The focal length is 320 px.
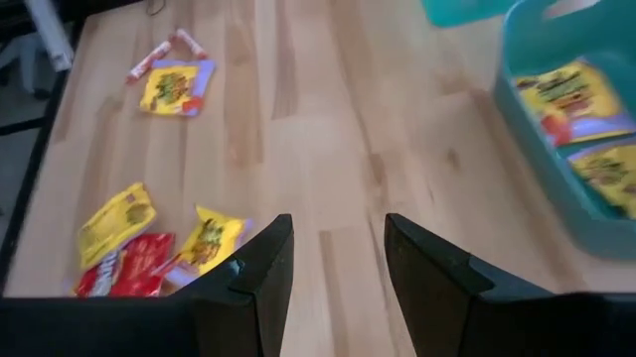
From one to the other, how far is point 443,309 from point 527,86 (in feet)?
0.922

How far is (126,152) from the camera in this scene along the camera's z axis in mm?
360

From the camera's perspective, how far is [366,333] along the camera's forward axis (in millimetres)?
237

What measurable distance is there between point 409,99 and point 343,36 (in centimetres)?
11.9

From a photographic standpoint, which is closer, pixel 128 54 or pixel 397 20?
pixel 397 20

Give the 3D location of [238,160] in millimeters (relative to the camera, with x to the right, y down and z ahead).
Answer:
(-79, -17, 326)

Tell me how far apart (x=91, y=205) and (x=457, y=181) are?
363 mm

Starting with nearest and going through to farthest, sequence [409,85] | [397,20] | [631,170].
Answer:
1. [631,170]
2. [409,85]
3. [397,20]

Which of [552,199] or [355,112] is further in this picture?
[355,112]

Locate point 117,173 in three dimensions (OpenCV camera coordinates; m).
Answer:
(-0.216, -0.004, 0.350)

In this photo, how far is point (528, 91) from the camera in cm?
27.5

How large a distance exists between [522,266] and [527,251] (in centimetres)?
1.2

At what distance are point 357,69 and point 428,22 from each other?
9.9 cm

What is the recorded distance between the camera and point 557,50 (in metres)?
0.281

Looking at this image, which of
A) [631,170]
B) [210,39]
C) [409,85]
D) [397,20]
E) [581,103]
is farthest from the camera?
[210,39]

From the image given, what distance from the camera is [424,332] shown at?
7.8cm

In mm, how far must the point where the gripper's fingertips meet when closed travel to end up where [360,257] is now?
161

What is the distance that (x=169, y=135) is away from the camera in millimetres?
359

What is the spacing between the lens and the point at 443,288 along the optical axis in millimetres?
69

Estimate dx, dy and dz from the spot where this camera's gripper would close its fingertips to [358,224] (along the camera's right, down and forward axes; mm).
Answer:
(25, 22, 164)

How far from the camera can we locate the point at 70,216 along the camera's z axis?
33.7cm

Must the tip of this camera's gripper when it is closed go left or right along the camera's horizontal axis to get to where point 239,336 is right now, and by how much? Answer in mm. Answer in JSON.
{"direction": "left", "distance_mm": 22}

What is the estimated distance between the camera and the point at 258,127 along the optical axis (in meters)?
0.338

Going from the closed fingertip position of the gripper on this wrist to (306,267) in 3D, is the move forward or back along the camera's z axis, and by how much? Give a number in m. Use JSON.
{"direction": "forward", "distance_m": 0.158}

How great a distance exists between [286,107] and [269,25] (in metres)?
0.135

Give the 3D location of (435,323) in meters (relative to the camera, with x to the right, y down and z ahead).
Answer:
(0.027, 0.034, 0.073)

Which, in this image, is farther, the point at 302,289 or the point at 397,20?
the point at 397,20
